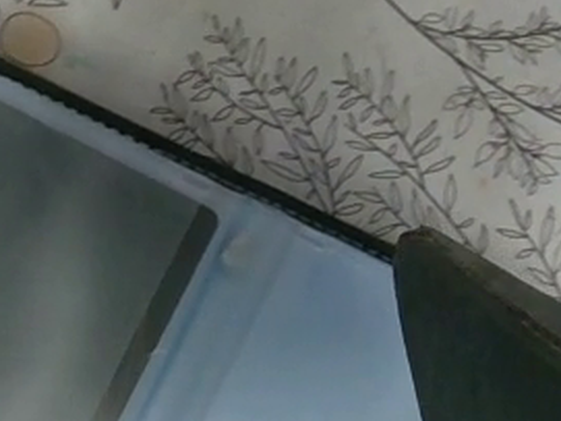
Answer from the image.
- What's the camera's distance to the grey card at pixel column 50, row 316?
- 0.174 m
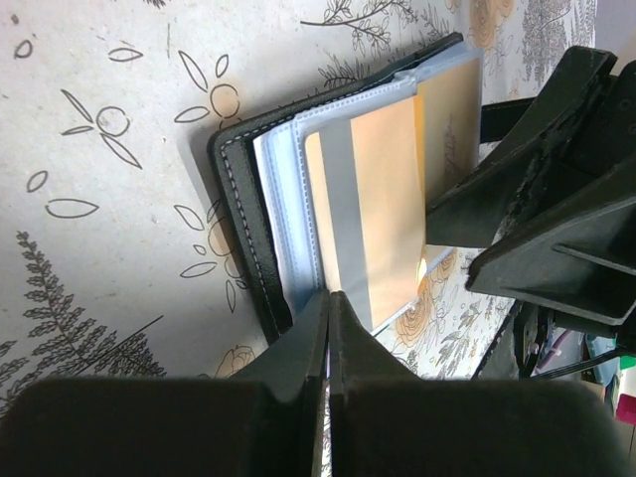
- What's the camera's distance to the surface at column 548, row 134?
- 0.182 m
